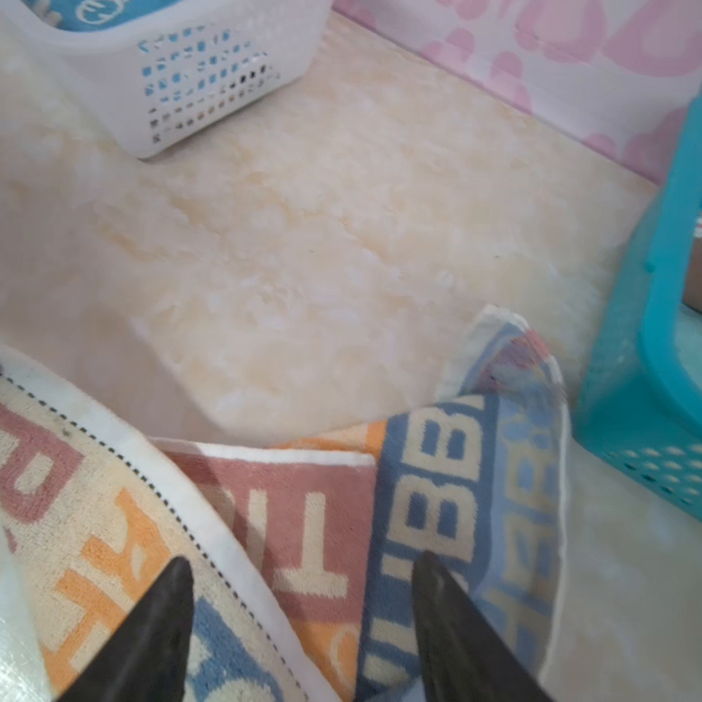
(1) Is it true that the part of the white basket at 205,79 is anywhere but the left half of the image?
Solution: no
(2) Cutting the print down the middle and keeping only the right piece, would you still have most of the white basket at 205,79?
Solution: no
